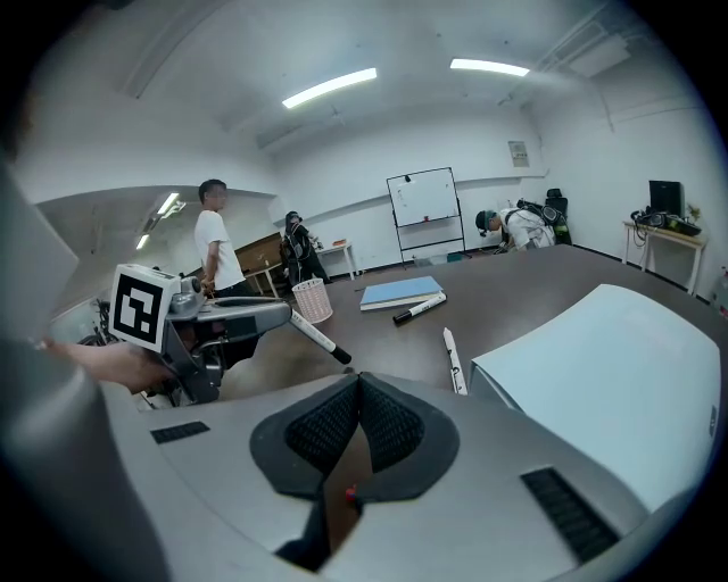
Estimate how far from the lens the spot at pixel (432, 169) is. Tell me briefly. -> The distance from the camera to the spot at pixel (432, 169) is 254.4 centimeters.
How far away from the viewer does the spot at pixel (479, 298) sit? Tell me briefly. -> The spot at pixel (479, 298) is at a depth of 34.3 centimeters.
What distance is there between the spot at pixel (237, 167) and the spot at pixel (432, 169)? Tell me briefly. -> From the spot at pixel (237, 167) to the spot at pixel (432, 169) it is 334.2 centimeters.
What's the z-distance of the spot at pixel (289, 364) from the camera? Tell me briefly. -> Looking through the camera, the spot at pixel (289, 364) is about 29.9 centimeters away.
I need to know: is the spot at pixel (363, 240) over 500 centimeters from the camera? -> No.
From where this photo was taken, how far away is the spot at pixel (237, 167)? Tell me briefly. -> Looking through the camera, the spot at pixel (237, 167) is about 211.3 centimeters away.
